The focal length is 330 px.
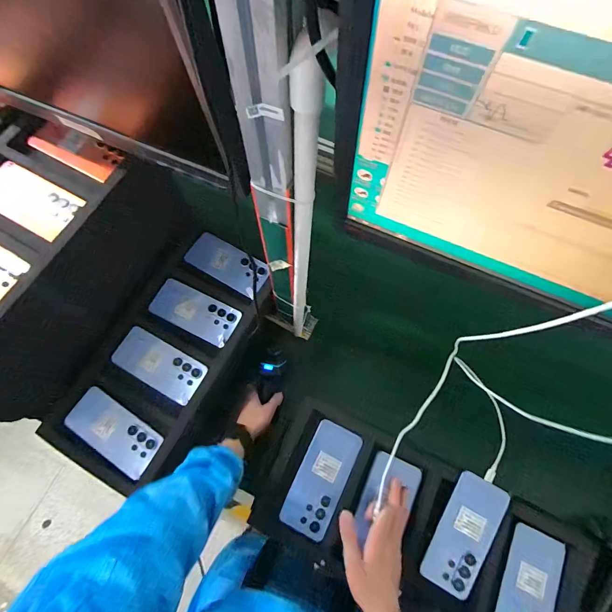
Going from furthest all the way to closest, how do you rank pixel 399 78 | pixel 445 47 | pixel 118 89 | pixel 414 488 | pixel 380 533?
pixel 118 89 > pixel 414 488 > pixel 380 533 > pixel 399 78 > pixel 445 47

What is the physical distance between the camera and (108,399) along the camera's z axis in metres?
0.594

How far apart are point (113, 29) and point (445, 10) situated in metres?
0.626

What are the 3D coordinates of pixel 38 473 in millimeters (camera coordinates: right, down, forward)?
(-1074, 672, 1343)

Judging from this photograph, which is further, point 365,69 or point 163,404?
point 163,404

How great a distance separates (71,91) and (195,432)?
627 mm

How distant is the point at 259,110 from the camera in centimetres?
25.5

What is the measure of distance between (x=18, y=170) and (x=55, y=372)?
0.326 m

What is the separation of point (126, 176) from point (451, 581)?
78.6cm

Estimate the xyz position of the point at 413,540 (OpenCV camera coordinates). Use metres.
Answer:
(0.165, 0.363, 0.516)

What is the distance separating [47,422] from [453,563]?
0.689 meters

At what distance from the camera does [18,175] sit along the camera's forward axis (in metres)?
0.523

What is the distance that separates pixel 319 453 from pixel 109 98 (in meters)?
0.719

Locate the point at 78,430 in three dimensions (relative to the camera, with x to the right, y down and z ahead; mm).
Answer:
(-381, 208, 559)

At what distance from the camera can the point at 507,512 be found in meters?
0.513

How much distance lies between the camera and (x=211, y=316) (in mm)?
644

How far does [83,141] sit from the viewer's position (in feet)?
1.785

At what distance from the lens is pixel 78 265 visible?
51.4 cm

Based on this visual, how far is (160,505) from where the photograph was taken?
0.409 m

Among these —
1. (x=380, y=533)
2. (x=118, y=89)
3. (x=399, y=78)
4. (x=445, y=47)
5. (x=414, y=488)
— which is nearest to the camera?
(x=445, y=47)

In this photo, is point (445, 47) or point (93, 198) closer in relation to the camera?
point (445, 47)

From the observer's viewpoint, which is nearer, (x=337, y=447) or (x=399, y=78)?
(x=399, y=78)

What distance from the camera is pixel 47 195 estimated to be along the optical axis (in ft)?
1.678
